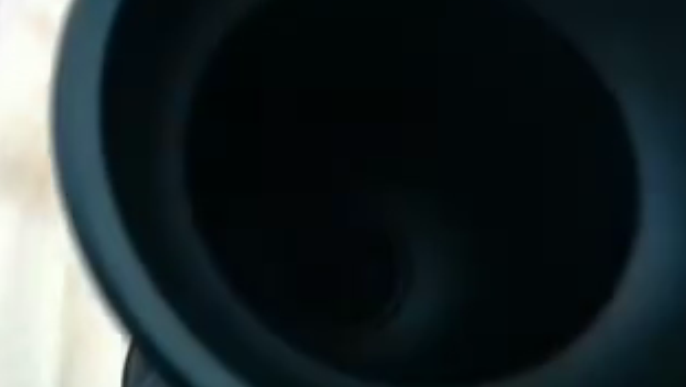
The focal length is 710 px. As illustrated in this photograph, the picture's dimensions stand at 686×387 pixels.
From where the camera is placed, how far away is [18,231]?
1.230ft

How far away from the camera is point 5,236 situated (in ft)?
1.200

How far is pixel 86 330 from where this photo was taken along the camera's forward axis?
36.8 cm

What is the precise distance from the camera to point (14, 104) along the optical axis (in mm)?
438
